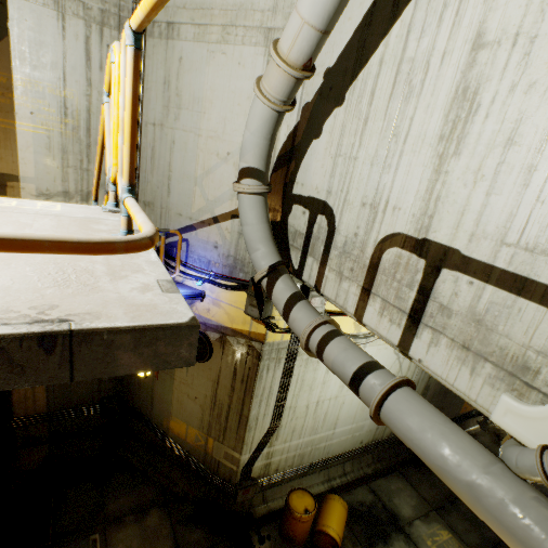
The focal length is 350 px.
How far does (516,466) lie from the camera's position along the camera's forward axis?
9.17 feet

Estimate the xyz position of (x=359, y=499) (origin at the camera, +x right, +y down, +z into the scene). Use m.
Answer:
(2.61, 6.94, 10.28)

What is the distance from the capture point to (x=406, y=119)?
425cm

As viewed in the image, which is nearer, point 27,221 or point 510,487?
point 27,221

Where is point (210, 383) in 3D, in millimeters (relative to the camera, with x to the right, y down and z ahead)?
(-1577, 2761, 8538)

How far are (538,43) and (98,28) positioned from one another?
7.63 meters

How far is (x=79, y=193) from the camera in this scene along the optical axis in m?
7.97

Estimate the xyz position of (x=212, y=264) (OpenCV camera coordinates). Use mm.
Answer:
(-1362, -184, 7757)

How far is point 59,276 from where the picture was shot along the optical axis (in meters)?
1.75

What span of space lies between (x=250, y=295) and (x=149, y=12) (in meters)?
5.59

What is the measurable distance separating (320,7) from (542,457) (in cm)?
476

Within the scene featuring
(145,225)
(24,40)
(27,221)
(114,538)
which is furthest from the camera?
(114,538)

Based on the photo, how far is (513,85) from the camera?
3220mm

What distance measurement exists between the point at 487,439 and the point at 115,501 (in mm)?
14155

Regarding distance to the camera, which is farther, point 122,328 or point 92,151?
point 92,151

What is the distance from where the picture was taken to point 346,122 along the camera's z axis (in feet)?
17.0

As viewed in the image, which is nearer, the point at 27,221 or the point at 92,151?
the point at 27,221

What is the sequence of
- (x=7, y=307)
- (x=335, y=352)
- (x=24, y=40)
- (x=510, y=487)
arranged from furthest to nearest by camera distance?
(x=24, y=40) > (x=335, y=352) > (x=510, y=487) > (x=7, y=307)

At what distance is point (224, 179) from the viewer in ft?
23.6

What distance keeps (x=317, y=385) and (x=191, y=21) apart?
8443 mm

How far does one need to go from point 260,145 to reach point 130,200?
135 inches

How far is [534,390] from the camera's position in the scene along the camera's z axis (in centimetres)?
299

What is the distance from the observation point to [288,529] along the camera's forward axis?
8.49 meters
